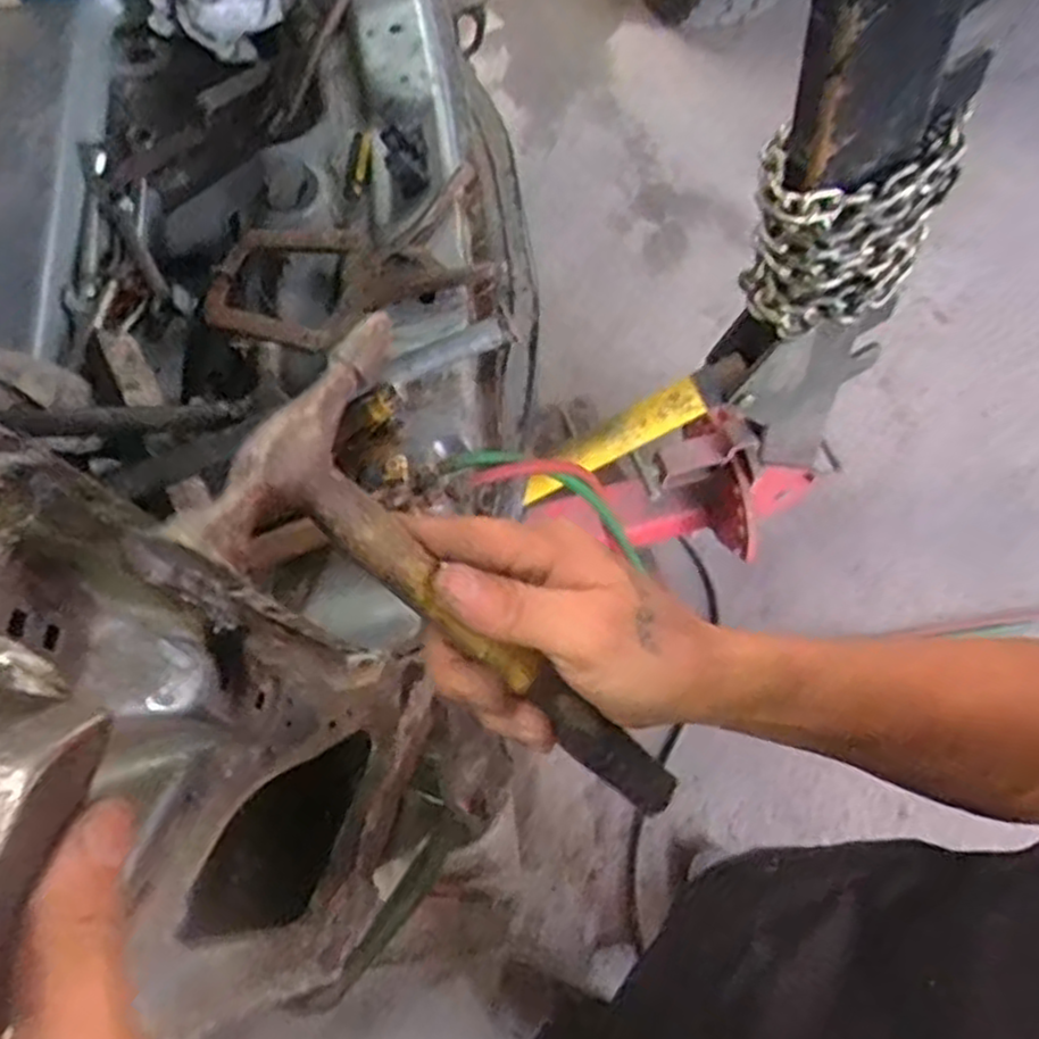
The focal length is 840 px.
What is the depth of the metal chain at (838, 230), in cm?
95.0
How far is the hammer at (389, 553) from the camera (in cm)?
32.9
